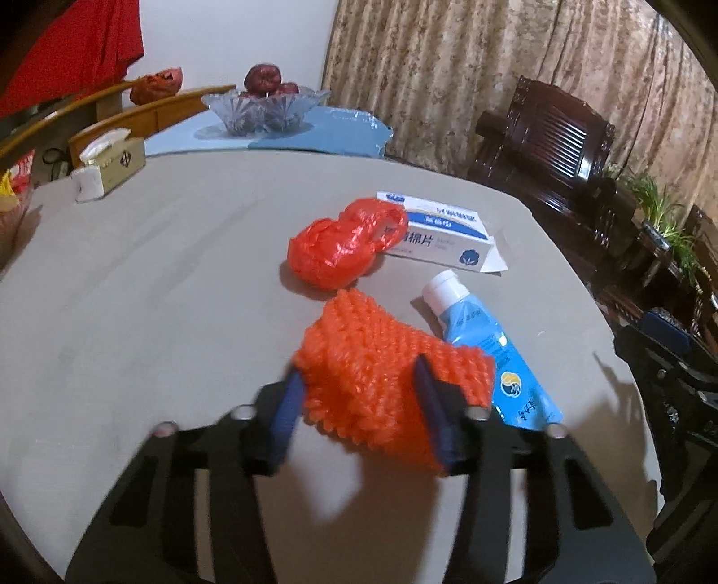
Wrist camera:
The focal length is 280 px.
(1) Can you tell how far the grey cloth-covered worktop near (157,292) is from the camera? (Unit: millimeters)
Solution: 159 millimeters.
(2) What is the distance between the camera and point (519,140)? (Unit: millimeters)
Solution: 1291 millimeters.
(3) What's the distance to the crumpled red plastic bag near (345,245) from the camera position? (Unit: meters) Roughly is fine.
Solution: 0.17 meters.
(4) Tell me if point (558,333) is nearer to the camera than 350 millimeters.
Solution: Yes.
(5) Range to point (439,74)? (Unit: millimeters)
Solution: 1476 millimeters.
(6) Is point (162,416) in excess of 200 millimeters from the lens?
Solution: No.
